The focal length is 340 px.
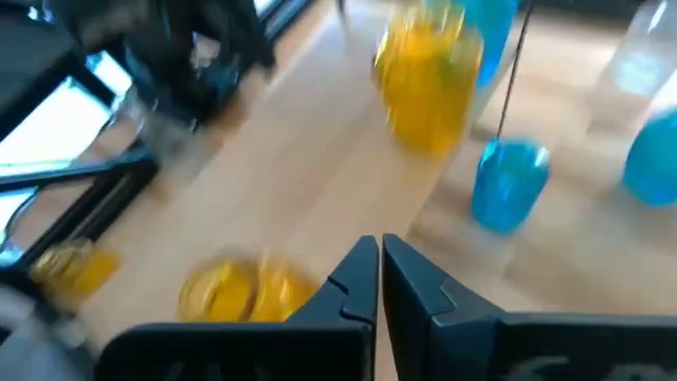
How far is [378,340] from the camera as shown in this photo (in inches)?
14.01

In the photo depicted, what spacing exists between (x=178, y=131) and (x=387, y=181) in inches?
13.75

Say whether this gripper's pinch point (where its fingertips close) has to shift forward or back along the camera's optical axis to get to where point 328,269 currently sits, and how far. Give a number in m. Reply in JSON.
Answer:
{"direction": "forward", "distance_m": 0.144}

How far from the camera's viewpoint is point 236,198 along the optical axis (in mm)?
303

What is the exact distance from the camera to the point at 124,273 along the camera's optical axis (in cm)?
29.1

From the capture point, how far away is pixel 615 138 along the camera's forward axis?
0.399 meters

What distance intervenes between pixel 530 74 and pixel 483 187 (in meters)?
0.231

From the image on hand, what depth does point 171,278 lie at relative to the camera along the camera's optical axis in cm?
27.9

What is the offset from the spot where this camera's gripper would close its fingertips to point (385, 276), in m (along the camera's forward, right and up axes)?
(-0.021, 0.000, -0.003)

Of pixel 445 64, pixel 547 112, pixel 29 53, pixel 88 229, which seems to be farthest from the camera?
pixel 29 53

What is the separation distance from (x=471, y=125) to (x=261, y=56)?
307 mm

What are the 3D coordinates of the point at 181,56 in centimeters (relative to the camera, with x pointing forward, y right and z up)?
(50.3, -24.1, 19.8)

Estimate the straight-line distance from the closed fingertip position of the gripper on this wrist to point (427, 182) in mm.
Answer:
167

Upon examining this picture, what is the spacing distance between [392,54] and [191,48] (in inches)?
16.06

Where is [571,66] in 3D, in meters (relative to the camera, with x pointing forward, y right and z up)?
(0.459, 0.305, 0.168)

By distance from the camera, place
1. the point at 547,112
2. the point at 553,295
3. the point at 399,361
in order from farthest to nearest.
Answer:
the point at 547,112, the point at 553,295, the point at 399,361

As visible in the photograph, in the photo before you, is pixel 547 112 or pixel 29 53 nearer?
pixel 547 112

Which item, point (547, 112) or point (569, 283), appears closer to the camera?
point (569, 283)

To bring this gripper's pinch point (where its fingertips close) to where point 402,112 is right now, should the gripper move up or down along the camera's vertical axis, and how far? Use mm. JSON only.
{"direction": "up", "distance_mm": 76}

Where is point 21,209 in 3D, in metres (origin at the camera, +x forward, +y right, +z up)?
(0.578, -0.550, -0.031)

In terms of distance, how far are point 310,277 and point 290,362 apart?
22.3cm

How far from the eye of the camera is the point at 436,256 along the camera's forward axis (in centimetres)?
38.4

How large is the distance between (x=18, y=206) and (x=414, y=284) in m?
0.768

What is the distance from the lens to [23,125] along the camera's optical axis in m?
0.677

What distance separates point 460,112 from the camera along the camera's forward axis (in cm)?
25.6

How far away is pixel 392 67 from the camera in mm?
231

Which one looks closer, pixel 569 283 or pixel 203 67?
pixel 569 283
